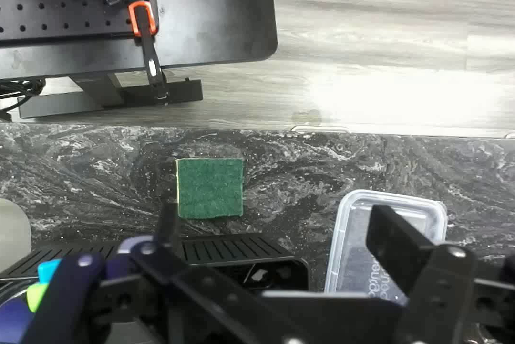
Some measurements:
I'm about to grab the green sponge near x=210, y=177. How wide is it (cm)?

8.0 cm

